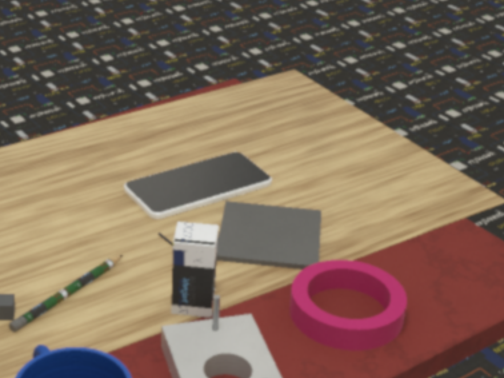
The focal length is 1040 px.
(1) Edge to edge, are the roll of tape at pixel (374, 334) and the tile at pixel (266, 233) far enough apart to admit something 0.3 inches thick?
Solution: Yes
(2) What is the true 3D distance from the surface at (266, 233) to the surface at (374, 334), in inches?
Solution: 7.4
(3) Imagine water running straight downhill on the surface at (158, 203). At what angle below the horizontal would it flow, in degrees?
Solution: 0
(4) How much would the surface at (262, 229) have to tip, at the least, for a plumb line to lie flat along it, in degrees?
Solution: 90
